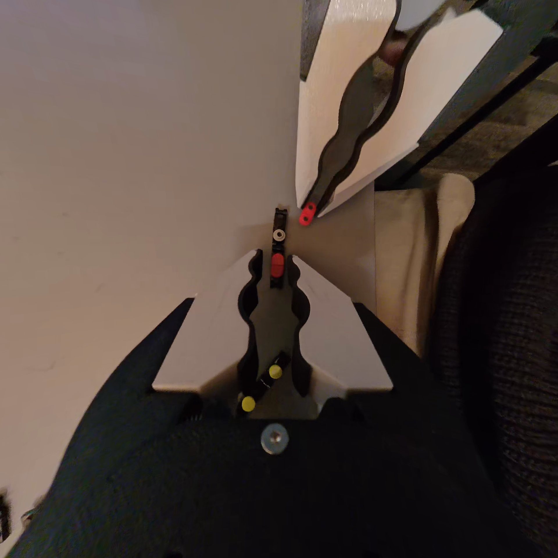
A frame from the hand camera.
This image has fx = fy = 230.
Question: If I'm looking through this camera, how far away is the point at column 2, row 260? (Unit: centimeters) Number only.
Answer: 13.8

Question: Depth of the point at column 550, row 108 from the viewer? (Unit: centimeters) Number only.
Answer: 112.8

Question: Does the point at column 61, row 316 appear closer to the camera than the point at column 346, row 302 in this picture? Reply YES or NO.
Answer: NO

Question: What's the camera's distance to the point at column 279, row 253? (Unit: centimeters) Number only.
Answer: 15.4

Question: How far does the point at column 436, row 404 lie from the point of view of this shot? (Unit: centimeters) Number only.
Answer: 6.0

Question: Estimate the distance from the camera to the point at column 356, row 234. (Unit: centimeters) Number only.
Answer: 16.7

